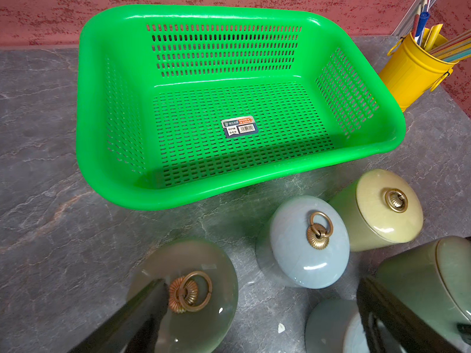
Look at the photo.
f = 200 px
**How far from the tips of my gripper is the tea canister at 303,241? Report lengths in centimetres.**
8.7 cm.

**In 3D, how far are the fingertips from the green basket at 179,69? Report lengths in centimetres.**
33.6 cm.

**How far forward, along the gripper's axis, is the yellow pencil bucket at 414,71 from the tips of the jaws? Report lengths in centimetres.**
33.4 cm.

